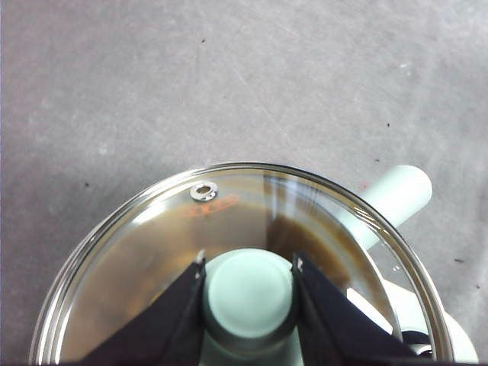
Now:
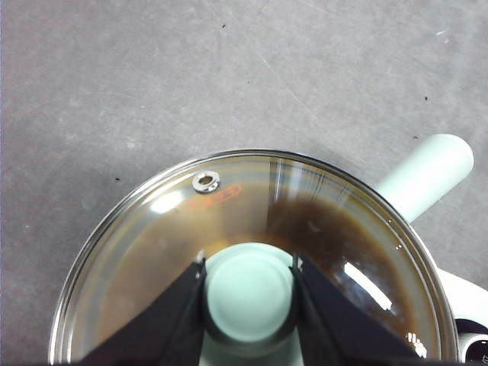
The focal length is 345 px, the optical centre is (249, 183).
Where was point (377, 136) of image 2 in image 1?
[342, 157]
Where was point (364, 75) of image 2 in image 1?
[334, 99]
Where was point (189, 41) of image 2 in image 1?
[168, 52]
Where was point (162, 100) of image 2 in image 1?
[138, 108]
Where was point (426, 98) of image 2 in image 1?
[388, 125]
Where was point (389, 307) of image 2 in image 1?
hidden
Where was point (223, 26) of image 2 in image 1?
[203, 41]
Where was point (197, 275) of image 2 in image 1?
on the gripper
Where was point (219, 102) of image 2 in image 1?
[195, 114]
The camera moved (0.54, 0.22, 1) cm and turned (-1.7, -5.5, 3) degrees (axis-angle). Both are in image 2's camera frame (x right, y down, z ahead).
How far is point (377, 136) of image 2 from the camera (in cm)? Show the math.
In image 1: (342, 157)
Lens distortion: small
With the camera's turn undone = (342, 157) rotated by (1.7, 5.5, -3) degrees = (377, 140)
Disparity in y = 140 − 136 = 4 px, too small to triangulate
Depth by eye ≈ 35.0 cm
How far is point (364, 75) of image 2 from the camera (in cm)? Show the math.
In image 1: (334, 99)
Lens distortion: small
With the camera's turn undone = (334, 99) rotated by (1.7, 5.5, -3) degrees = (366, 80)
Disparity in y = 80 − 75 = 5 px, too small to triangulate
Depth by eye ≈ 38.3 cm
